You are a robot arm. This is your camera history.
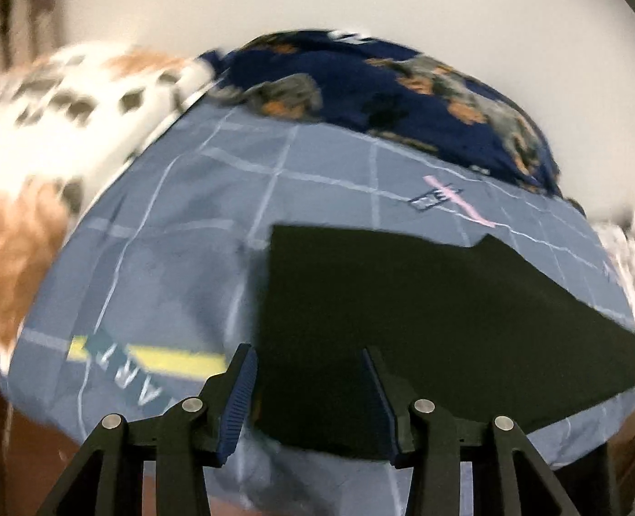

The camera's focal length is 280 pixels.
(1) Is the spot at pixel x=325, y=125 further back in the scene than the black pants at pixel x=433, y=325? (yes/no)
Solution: Yes.
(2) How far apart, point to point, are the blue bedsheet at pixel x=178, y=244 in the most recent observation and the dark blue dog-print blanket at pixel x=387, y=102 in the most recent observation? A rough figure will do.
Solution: 387 mm.
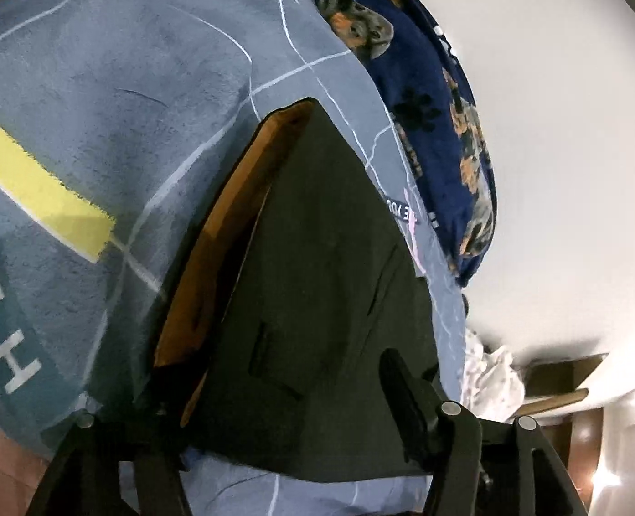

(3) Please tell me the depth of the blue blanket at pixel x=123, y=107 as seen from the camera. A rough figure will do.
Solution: 79 mm.
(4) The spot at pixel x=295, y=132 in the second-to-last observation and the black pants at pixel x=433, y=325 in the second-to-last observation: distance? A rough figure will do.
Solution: 337 mm.
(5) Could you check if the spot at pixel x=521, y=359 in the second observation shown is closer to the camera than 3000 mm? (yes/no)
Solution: Yes.
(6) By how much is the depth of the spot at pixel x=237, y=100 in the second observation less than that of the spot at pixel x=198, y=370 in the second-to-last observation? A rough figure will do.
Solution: 51 mm.
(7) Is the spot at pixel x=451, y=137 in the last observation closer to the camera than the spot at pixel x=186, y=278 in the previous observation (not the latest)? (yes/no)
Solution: No.
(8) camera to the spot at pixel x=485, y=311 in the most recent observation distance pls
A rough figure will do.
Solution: 1060 mm.
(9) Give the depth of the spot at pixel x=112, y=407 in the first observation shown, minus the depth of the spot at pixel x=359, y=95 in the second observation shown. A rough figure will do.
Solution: -162 mm.
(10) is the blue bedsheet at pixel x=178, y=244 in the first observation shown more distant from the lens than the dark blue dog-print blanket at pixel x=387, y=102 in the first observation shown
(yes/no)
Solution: No.
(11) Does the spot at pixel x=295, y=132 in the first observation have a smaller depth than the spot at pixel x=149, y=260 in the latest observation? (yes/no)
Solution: No.
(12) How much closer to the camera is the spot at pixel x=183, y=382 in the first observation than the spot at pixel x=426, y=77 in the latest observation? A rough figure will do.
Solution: 178 mm.
